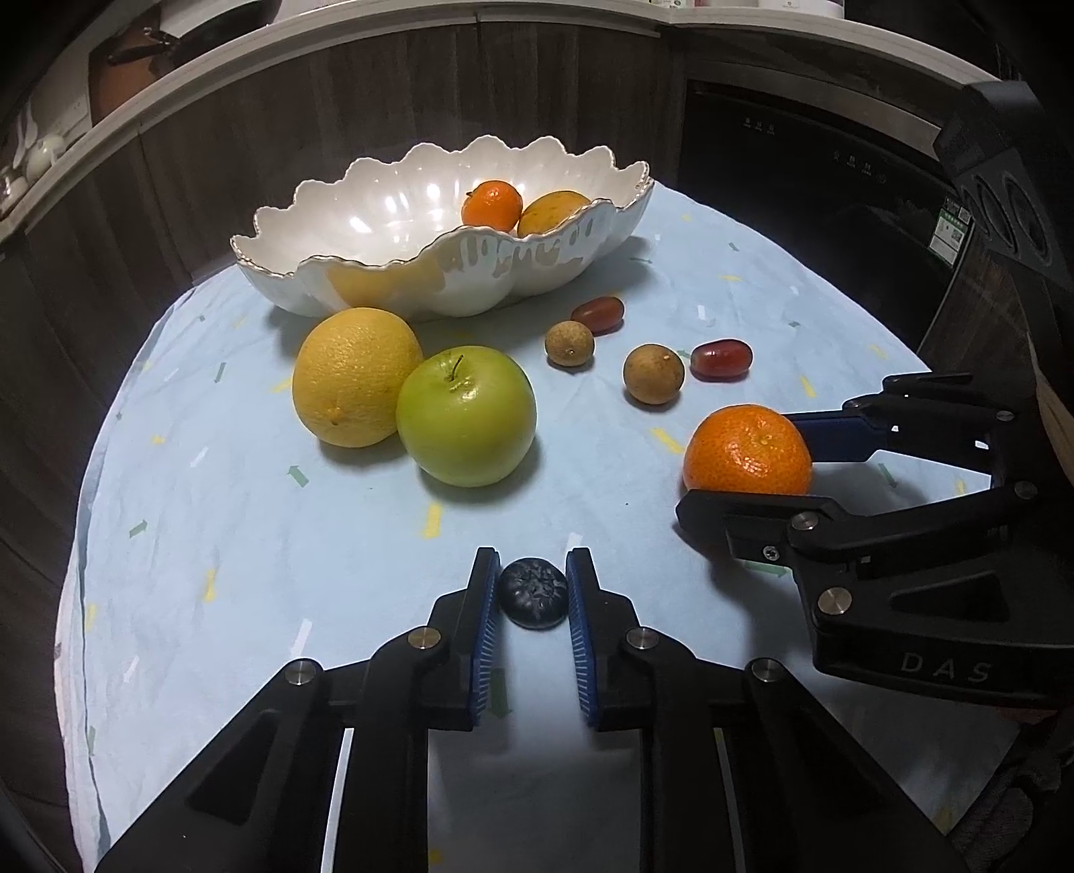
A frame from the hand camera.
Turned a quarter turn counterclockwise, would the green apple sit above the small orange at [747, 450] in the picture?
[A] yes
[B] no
[B] no
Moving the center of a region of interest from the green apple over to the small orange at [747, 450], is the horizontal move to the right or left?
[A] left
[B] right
[B] right
